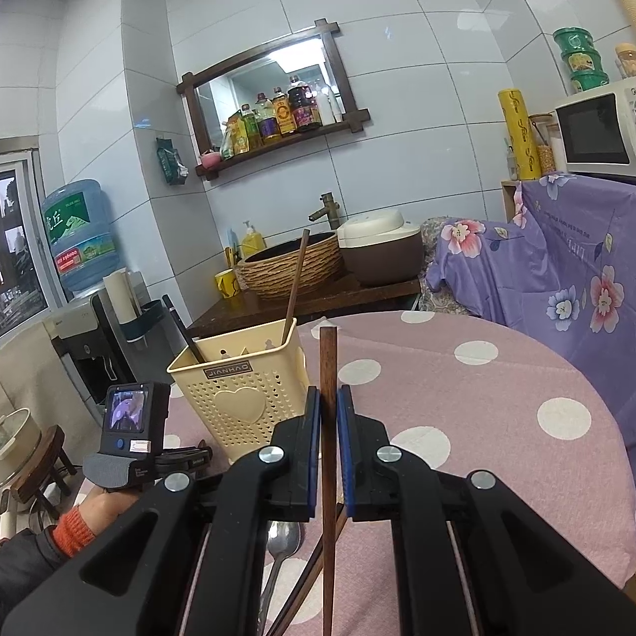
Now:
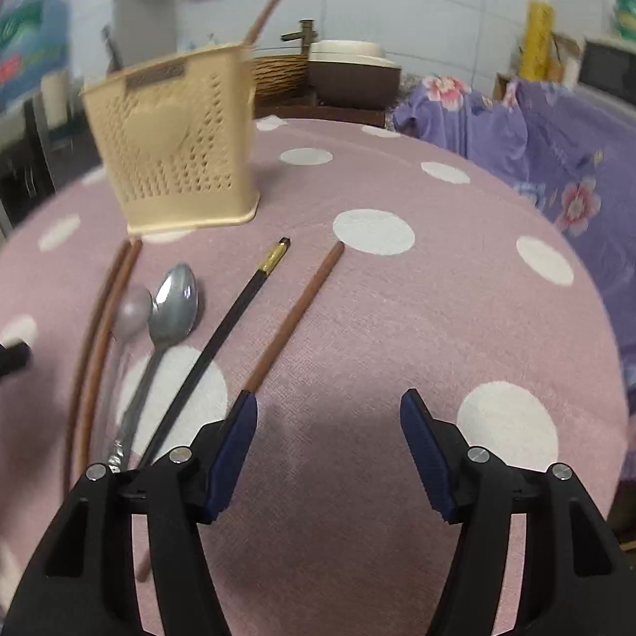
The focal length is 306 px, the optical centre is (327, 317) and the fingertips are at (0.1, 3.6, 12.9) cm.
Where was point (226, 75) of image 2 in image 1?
[282, 366]
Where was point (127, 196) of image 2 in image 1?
[226, 442]
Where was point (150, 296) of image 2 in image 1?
[265, 531]
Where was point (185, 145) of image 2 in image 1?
[265, 415]
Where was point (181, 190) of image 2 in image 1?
[269, 440]
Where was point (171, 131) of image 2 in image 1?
[252, 406]
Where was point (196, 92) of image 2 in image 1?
[264, 381]
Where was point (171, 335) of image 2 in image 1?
[284, 552]
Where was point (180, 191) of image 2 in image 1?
[268, 440]
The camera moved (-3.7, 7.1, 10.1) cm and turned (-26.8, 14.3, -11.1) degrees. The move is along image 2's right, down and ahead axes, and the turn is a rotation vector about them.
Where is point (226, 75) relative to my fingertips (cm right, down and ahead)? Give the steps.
Same point in image 1: (282, 366)
Lens distortion: too large to triangulate
Depth ≈ 15.1 cm
Right of the camera ≈ -6.9 cm
Down from the camera ≈ -16.5 cm
From the fingertips = (right, down, depth) - fingertips = (-6.9, -16.5, 15.1) - (0.1, 3.6, 12.9) = (-7.0, -20.1, 2.2) cm
Is that point where the fingertips would close? no
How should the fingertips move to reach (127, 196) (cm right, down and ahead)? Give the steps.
Same point in image 1: (226, 442)
Lens distortion: too large to triangulate
Depth ≈ 21.8 cm
Right of the camera ≈ -18.2 cm
Down from the camera ≈ -11.0 cm
From the fingertips = (right, down, depth) - fingertips = (-18.2, -11.0, 21.8) - (0.1, 3.6, 12.9) = (-18.3, -14.6, 8.9) cm
Is that point where the fingertips would close? no
